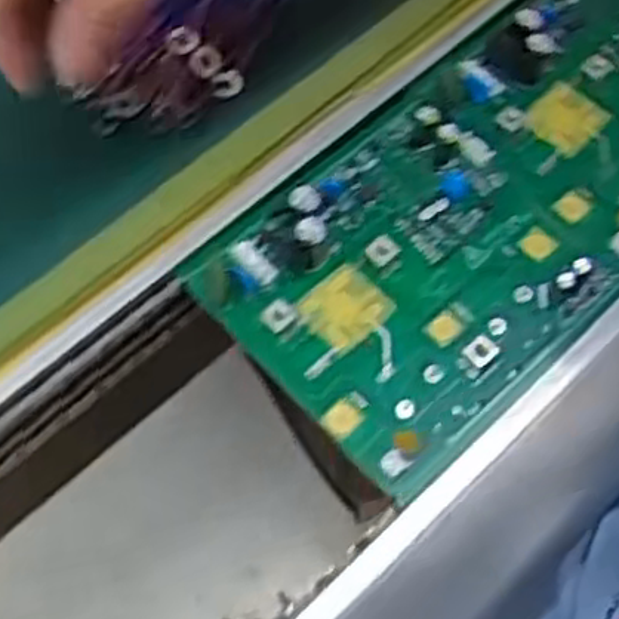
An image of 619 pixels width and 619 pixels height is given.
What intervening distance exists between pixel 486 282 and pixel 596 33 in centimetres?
13.6

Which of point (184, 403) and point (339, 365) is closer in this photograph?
point (339, 365)

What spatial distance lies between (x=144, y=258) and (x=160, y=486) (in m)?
0.13

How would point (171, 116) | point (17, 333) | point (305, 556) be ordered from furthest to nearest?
point (305, 556) > point (171, 116) > point (17, 333)

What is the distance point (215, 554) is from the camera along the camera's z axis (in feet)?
1.48

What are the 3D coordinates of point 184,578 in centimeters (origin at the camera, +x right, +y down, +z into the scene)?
(-5.5, 11.9, 44.9)

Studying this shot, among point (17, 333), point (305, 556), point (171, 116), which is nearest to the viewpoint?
point (17, 333)

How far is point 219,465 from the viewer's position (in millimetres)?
465

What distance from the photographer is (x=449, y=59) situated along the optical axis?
43.6 cm

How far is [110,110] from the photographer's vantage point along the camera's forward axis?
40.5 cm

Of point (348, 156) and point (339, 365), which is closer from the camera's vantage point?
point (339, 365)

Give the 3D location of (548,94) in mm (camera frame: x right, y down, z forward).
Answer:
(103, -93, 434)

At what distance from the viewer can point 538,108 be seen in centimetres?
43.1

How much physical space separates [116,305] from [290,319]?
0.215 ft

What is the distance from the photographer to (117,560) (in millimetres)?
450

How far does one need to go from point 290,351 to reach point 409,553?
0.09m

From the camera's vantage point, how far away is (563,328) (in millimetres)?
388

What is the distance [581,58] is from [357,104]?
0.343 ft

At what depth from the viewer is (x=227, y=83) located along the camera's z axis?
1.361 feet

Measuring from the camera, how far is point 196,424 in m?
0.47

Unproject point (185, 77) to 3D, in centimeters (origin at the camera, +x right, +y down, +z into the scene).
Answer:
(-4.9, -9.3, 40.4)

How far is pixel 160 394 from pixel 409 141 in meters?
0.17

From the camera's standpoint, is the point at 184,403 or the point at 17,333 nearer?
the point at 17,333
